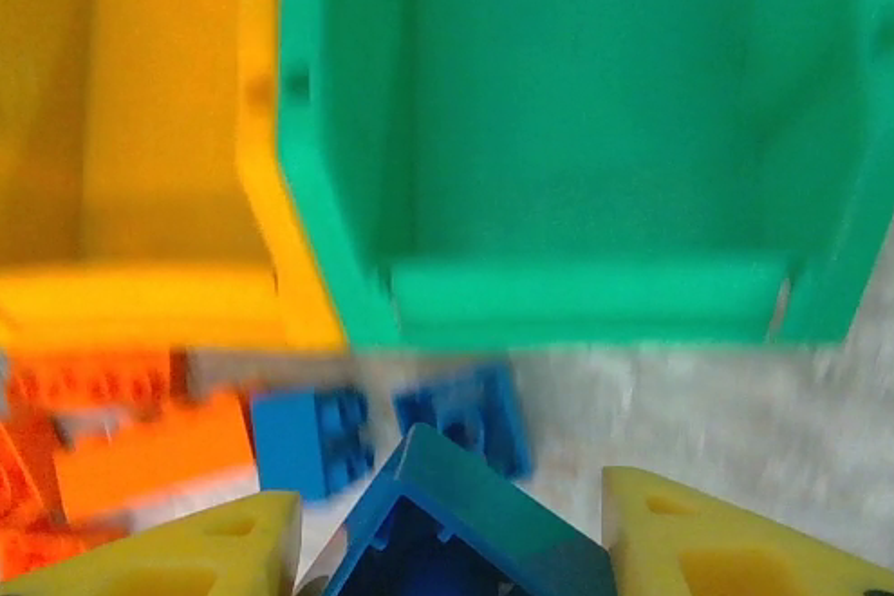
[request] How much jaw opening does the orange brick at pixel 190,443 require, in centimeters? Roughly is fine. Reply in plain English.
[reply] Roughly 2cm.
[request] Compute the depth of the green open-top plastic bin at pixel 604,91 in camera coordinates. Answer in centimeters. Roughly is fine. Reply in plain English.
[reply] Approximately 21cm.
